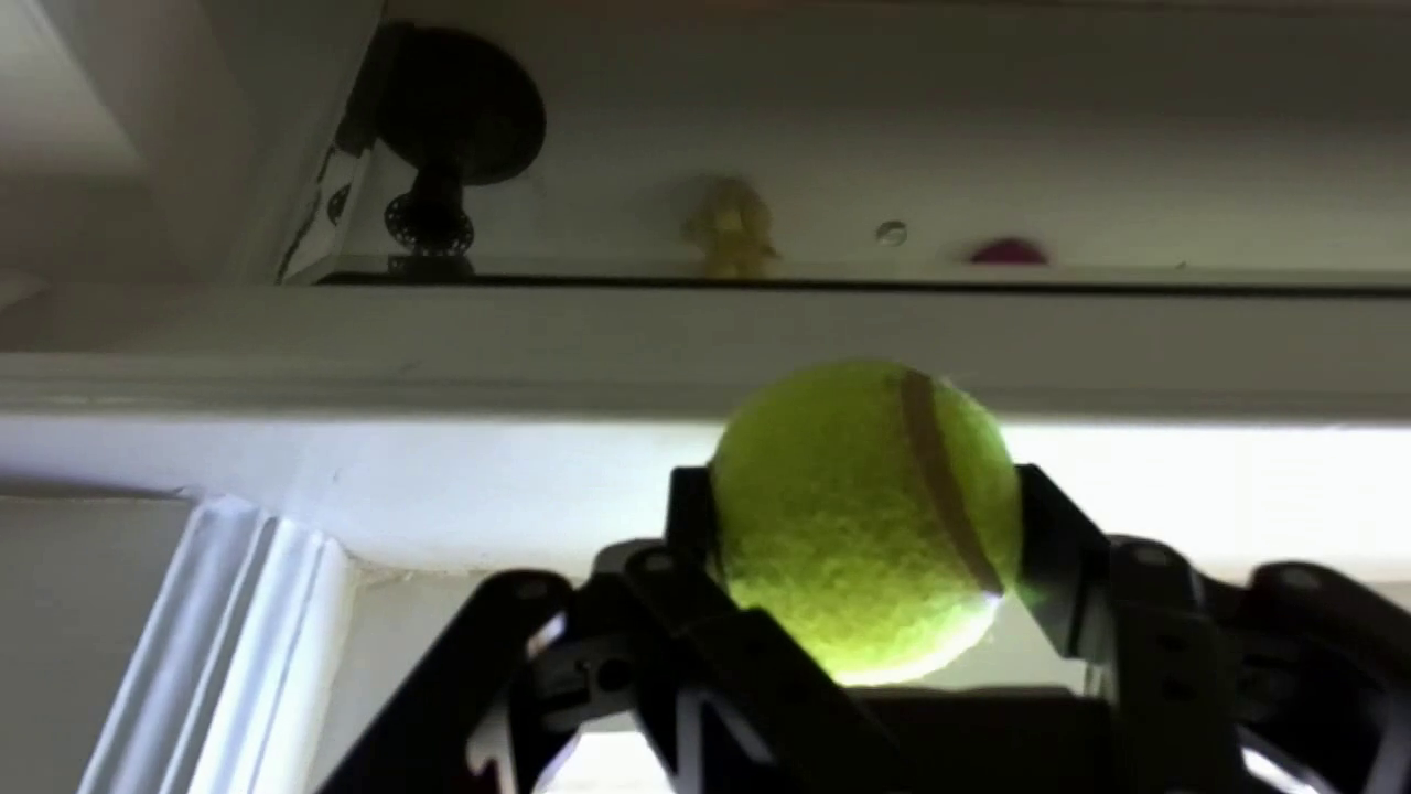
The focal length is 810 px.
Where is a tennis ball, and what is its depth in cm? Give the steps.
Location: (849, 575)
Opposite edges: (716, 528), (1020, 518)
Size in the image = √((1020 - 716)² + (528 - 518)²) = 304 px
True size ≈ 5.3 cm
Depth = focal length × true size / size in the image = 810 × 5.3 / 304 = 14.1 cm
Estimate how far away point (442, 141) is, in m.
0.432
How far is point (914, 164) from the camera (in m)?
0.482
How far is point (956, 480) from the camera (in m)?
0.135
